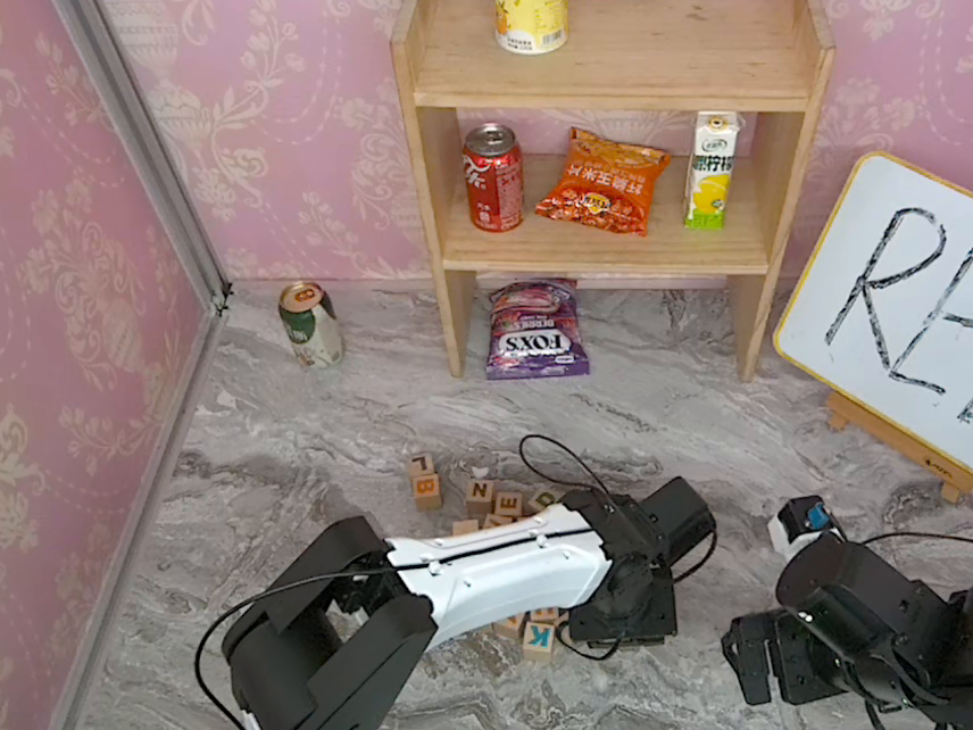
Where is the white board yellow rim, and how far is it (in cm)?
(967, 341), 93.7 cm
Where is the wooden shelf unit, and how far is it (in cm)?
(767, 56), 84.2 cm
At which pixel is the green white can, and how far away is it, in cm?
(310, 321), 106.0 cm
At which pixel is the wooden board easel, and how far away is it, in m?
(954, 480), 0.972 m
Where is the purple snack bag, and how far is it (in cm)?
(535, 330), 112.7 cm
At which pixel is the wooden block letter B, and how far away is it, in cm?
(421, 466), 100.3 cm
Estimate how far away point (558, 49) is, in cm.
83.6
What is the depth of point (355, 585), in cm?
52.9
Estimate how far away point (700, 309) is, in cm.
120.9
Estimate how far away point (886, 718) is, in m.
0.850
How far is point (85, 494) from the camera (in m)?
0.962
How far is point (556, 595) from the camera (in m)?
0.607
